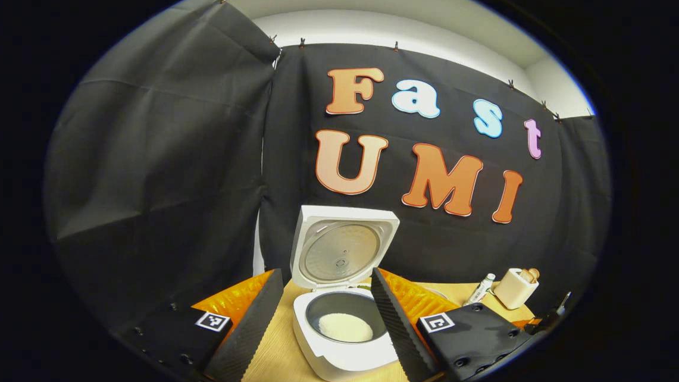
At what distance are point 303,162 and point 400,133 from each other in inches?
19.06

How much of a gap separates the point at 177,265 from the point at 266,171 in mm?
677

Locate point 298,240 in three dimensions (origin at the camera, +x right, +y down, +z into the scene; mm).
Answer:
(-80, 110, 356)

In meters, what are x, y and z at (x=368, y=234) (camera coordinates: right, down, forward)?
(0.069, 0.113, 0.426)

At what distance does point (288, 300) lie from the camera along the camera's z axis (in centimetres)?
54.2

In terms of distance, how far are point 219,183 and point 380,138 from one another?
0.70 m

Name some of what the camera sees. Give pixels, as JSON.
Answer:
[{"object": "white rice cooker", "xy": [356, 353]}]

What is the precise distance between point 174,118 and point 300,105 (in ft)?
2.15

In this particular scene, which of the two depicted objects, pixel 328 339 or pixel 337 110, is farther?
pixel 337 110

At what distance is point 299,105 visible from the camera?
885 mm

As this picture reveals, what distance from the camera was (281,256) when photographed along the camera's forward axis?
990mm

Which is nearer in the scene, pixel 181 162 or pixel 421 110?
pixel 181 162

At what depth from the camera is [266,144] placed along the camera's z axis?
0.92 m

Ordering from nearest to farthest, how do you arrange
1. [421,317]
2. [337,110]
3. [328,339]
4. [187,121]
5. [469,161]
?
[421,317], [328,339], [187,121], [469,161], [337,110]

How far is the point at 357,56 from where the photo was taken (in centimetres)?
78.9

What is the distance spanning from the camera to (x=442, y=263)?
0.77 meters

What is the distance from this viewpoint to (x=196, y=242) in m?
0.50

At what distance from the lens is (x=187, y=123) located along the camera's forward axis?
0.41m
